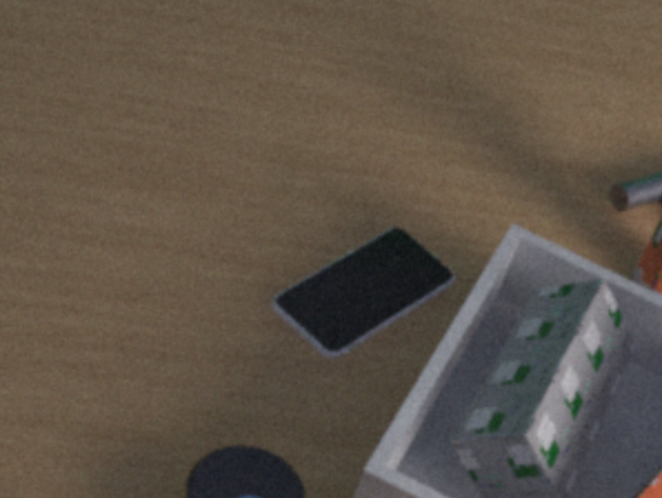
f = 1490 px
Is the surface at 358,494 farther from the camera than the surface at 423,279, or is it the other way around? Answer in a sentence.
As for the surface at 358,494 and the surface at 423,279, the farther away is the surface at 423,279.

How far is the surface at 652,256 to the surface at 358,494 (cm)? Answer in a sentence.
From the surface at 652,256 to the surface at 358,494 it is 39.6 cm.

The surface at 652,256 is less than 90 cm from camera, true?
no

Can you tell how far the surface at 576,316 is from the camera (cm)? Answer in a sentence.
The surface at 576,316 has a depth from the camera of 115.3 cm.

